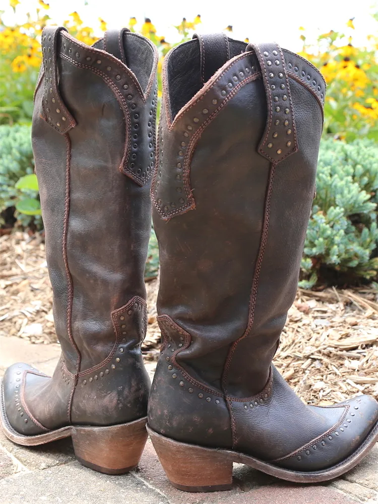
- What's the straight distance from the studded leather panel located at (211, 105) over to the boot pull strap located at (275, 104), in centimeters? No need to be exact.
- 6 cm
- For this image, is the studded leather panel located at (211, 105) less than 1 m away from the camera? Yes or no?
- Yes
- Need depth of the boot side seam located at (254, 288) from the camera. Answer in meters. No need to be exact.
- 0.82 m
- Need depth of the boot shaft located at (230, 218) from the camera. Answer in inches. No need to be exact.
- 31 in
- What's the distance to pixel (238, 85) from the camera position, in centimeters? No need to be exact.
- 75 cm
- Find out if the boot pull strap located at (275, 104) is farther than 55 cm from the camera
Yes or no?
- Yes
